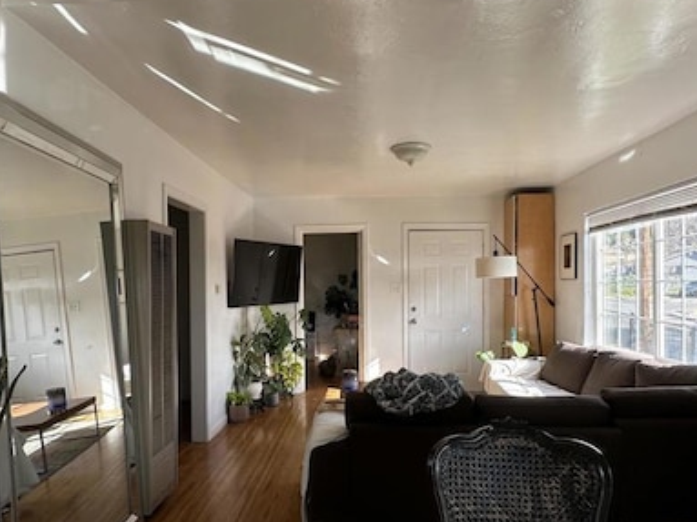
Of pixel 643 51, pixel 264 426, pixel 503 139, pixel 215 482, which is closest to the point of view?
pixel 643 51

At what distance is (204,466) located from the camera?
11.6 ft

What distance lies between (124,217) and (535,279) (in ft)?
14.7

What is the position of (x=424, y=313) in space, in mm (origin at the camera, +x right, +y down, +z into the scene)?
(949, 681, 6072)

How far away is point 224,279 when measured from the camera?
4.82 meters

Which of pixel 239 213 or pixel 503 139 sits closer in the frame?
pixel 503 139

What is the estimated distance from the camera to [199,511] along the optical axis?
2785 millimetres

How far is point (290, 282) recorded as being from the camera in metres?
5.80

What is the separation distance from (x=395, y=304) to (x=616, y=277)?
8.16 ft

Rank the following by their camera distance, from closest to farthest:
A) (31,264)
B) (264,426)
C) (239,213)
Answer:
1. (31,264)
2. (264,426)
3. (239,213)

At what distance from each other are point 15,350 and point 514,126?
323 cm

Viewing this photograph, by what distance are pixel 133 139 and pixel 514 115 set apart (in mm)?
2410

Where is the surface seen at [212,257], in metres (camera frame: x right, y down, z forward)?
(-1.26, -0.02, 4.45)

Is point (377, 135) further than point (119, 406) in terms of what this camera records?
Yes

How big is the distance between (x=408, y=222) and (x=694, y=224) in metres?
3.17

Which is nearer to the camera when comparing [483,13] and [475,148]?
[483,13]

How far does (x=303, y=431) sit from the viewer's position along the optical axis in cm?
438

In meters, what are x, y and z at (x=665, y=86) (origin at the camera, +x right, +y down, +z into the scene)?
(1.80, -0.98, 2.86)

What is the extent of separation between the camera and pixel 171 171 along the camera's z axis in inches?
140

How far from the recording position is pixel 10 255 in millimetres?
1744

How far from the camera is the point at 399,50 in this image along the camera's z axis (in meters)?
2.33

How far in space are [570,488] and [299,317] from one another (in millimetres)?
4976

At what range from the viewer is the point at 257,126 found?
335 centimetres
